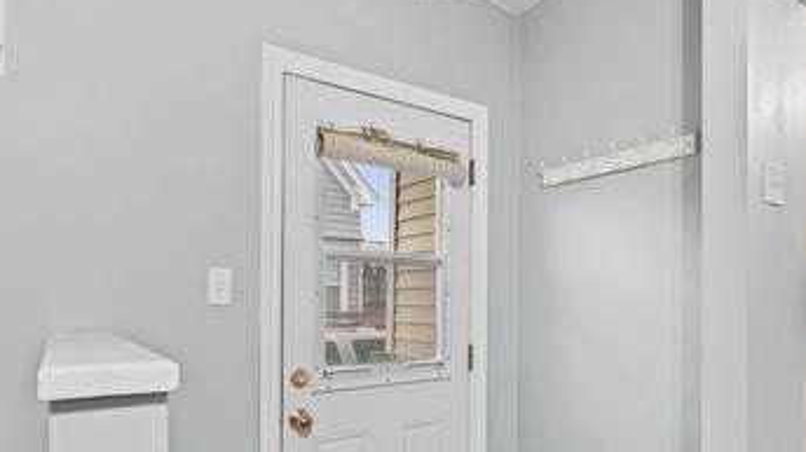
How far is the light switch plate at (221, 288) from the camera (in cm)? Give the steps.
Opposite edges: (219, 266), (219, 305)
Actual size: about 12.3 cm
Size in the image = 305 - 266 = 39 px
Focal length: about 540 px
Distance = focal length * actual size / size in the image = 540 * 12.3 / 39 = 170.3 cm
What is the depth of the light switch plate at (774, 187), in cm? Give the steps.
Opposite edges: (774, 161), (774, 207)
Actual size: about 14.5 cm
Size in the image = 207 - 161 = 46 px
Distance = focal length * actual size / size in the image = 540 * 14.5 / 46 = 170.2 cm
